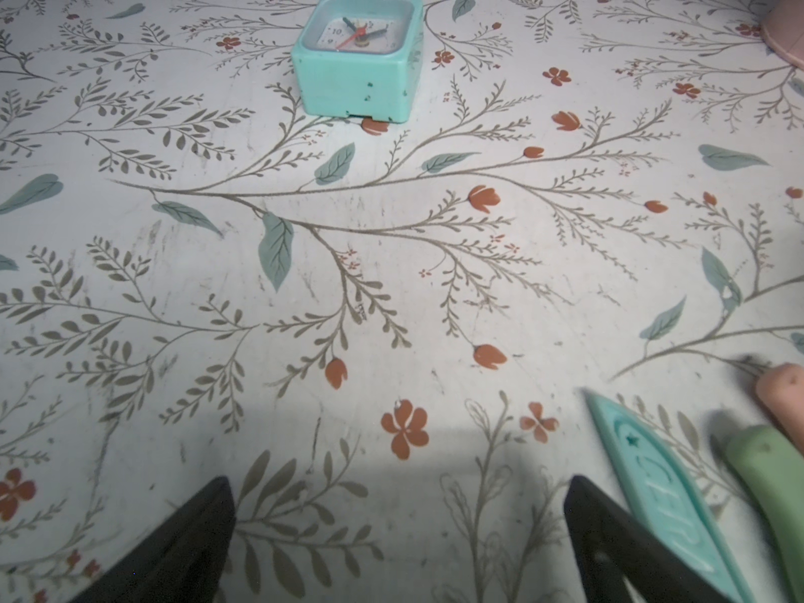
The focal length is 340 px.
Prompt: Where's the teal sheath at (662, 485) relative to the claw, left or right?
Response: To bring the tool in line with the teal sheath at (662, 485), nudge it right.

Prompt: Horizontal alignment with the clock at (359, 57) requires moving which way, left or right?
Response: The lateral correction needed for the clock at (359, 57) is to the left.

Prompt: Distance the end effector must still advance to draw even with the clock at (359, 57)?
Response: Only counting the approach direction, the clock at (359, 57) is forward of the fingertip plane by 130 mm.

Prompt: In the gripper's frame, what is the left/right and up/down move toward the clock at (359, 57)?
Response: To center the clock at (359, 57) on the tool axis, the gripper moves 18 mm to the left and 113 mm up.

